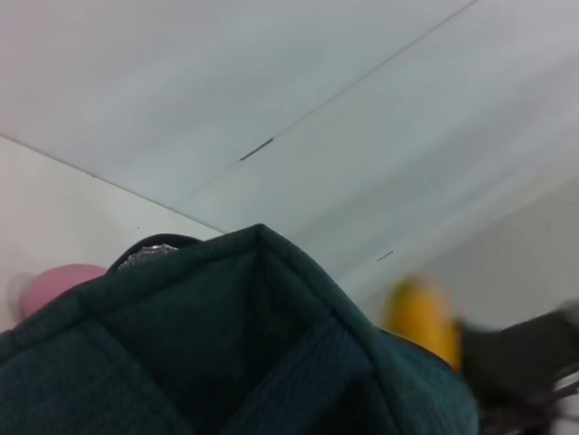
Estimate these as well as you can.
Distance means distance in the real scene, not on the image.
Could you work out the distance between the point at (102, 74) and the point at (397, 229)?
roughly 3 feet
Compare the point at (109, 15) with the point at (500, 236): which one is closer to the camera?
The point at (109, 15) is in front.
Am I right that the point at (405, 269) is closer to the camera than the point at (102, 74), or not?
nope
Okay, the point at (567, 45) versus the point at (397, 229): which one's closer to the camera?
The point at (567, 45) is nearer the lens.
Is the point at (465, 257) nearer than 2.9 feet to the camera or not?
nope
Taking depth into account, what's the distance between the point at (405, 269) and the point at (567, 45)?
3 feet or so.
